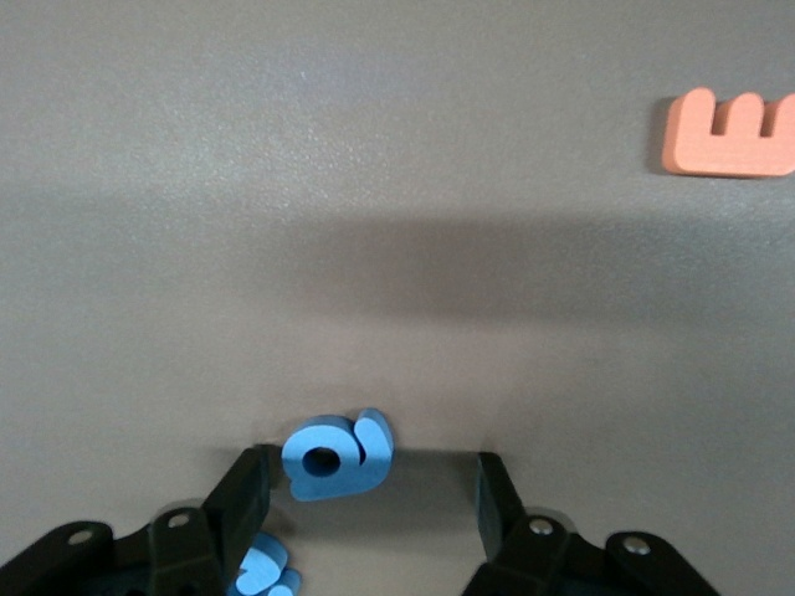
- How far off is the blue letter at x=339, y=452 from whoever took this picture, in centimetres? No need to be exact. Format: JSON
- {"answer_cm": 14}
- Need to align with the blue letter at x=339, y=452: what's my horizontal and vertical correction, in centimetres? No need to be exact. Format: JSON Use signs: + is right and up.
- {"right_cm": -1, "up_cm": 2}
